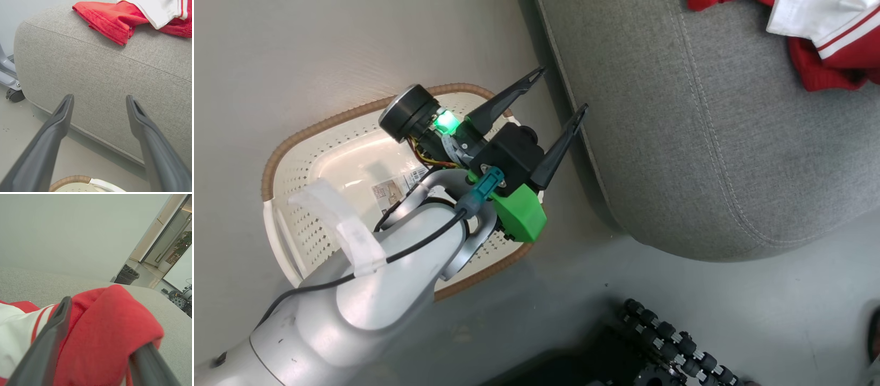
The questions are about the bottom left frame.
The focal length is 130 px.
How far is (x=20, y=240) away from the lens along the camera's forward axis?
1.848 ft

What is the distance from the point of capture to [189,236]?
3.76 meters

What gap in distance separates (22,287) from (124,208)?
73.9 cm

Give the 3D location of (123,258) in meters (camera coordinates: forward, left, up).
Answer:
(1.043, -0.213, 0.248)

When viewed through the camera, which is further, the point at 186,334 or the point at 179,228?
the point at 179,228

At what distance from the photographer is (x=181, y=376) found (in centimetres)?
30.8

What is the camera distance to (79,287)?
384 mm

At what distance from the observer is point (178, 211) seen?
11.476ft

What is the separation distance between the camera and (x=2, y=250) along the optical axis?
1.796 feet

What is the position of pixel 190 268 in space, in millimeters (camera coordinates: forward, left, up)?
(3200, -2222, 515)

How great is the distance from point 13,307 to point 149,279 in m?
3.21

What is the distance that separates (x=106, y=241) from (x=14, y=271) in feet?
2.15

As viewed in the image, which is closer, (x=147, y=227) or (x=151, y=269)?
(x=147, y=227)

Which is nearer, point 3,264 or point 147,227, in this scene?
point 3,264

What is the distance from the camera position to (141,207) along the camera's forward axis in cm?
81.3

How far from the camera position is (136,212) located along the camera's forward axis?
81.2 cm

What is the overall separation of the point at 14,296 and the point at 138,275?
1.16 metres

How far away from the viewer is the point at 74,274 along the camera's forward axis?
0.87 metres

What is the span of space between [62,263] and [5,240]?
1.020 ft

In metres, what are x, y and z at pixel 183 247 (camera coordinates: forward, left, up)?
(3.853, -2.489, 1.219)

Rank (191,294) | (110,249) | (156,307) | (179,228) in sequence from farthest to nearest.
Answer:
(179,228), (191,294), (110,249), (156,307)

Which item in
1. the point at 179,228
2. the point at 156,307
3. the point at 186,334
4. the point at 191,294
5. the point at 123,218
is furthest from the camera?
the point at 179,228

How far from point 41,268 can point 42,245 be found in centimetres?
13.3
